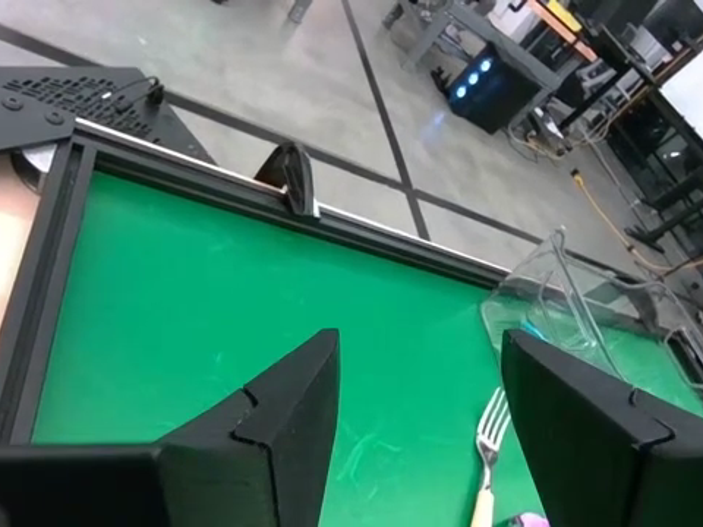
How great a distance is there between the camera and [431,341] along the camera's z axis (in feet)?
1.305

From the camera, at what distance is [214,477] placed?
4.5cm

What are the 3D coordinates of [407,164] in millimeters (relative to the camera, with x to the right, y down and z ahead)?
(291, -505, 2418)

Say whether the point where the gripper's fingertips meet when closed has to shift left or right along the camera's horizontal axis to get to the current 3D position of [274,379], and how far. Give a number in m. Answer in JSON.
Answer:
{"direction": "left", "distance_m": 0.029}

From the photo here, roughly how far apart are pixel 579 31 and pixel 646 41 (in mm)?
780

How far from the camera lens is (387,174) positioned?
2.236 meters

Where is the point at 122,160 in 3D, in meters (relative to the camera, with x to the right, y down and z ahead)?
(-0.145, -0.065, 0.308)

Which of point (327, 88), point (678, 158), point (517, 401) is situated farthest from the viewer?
point (678, 158)

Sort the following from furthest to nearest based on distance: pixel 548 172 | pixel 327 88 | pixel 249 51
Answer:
pixel 548 172
pixel 327 88
pixel 249 51

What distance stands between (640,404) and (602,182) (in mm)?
5176

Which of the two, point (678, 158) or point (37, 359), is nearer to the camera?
point (37, 359)

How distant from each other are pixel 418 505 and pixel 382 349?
11.1 centimetres

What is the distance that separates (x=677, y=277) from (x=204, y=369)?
15.844 feet

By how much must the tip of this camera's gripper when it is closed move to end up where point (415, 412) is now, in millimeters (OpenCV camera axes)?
(30, 88, 233)

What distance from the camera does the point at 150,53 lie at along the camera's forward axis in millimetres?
1765

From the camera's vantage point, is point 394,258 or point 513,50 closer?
point 394,258

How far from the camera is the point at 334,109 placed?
2.319 metres

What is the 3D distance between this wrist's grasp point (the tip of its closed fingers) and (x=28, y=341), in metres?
0.192

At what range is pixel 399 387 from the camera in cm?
34.8

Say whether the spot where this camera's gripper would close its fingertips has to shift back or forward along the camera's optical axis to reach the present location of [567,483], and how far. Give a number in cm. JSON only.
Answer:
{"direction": "back", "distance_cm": 3.4}

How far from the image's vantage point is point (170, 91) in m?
1.707

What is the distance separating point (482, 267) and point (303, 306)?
9.06 inches

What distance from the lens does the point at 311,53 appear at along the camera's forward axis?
2.530m

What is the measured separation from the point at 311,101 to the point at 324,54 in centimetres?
54.5

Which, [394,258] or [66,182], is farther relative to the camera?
[394,258]

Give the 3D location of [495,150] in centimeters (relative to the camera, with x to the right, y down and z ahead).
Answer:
(103.4, -81.2, 333.9)

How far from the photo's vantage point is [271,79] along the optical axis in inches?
84.64
